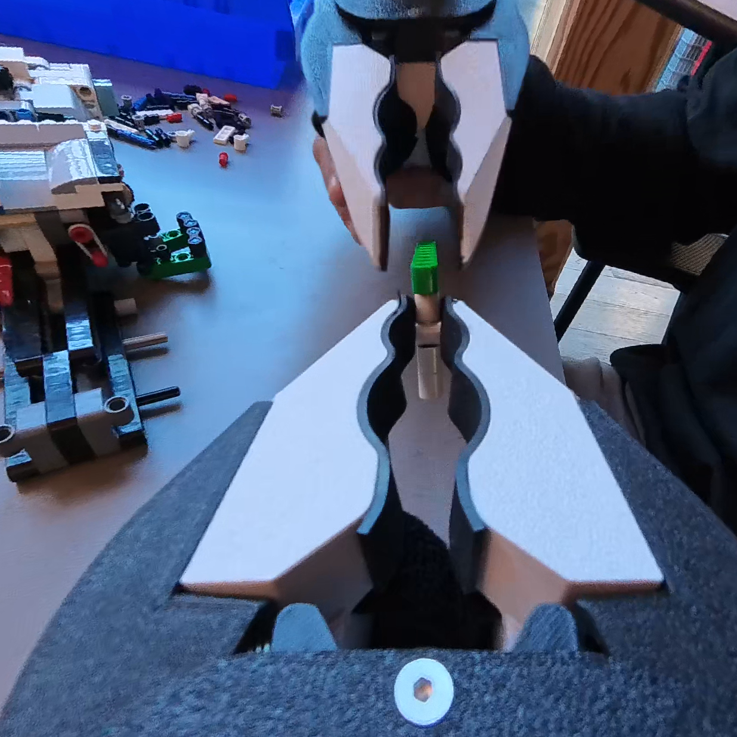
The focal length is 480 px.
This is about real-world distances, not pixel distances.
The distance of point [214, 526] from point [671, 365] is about 404 millimetres.
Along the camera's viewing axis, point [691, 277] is 409 millimetres out.
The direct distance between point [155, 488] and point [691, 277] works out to 457 millimetres.
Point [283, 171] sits 349 millimetres from the camera.
